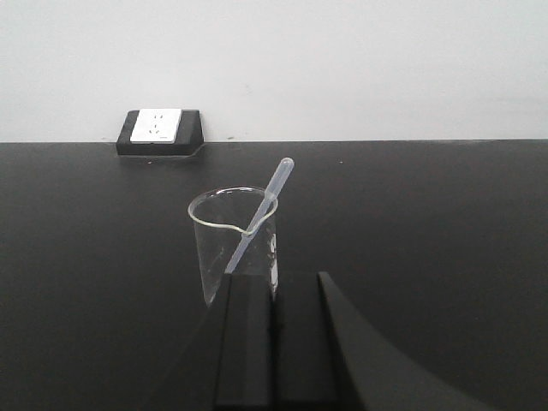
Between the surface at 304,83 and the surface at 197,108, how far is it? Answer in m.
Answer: Approximately 0.216 m.
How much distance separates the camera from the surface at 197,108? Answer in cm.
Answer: That's 83.9 cm.
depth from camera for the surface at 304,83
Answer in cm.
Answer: The camera is 79.5 cm from the surface at 304,83.
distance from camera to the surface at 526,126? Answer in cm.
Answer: I'd say 77.8 cm.
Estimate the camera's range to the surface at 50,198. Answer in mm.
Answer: It's about 625 mm away.
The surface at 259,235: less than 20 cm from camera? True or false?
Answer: false
